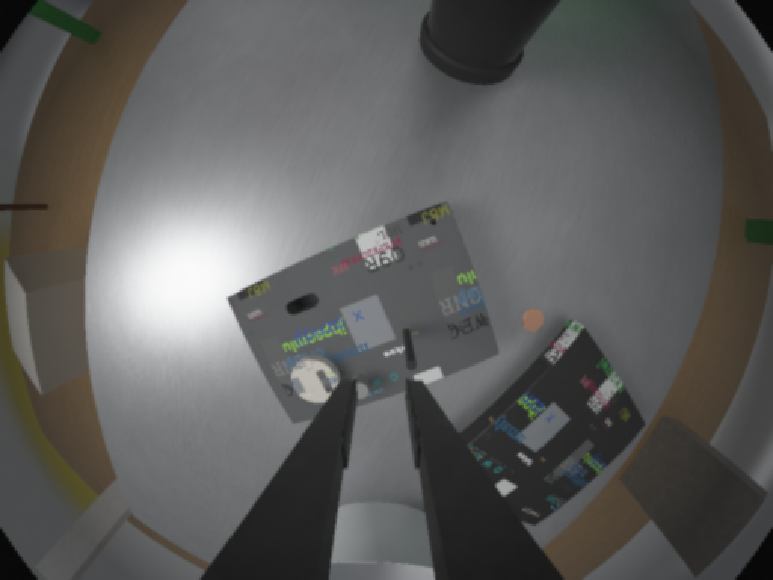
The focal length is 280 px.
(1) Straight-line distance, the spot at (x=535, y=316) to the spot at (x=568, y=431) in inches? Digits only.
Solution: 5.0
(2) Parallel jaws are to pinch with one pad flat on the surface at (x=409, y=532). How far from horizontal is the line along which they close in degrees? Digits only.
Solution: 5
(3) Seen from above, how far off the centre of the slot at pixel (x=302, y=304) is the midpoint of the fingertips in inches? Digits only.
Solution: 2.3
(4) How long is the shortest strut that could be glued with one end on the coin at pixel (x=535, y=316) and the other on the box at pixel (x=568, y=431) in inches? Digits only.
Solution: 0.8
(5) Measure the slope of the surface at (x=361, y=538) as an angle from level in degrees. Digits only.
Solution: 87
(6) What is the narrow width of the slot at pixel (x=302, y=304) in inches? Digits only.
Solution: 0.4
